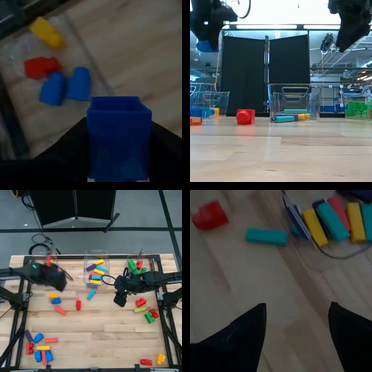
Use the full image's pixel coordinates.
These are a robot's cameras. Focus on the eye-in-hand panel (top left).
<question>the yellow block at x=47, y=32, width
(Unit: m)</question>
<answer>0.032 m</answer>
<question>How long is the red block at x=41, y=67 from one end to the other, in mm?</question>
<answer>65 mm</answer>
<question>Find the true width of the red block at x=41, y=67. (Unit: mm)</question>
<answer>37 mm</answer>
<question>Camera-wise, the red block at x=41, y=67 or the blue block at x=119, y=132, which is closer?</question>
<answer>the blue block</answer>
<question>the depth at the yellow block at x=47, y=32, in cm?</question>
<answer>30.7 cm</answer>
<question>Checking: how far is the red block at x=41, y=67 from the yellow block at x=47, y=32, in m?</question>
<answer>0.065 m</answer>
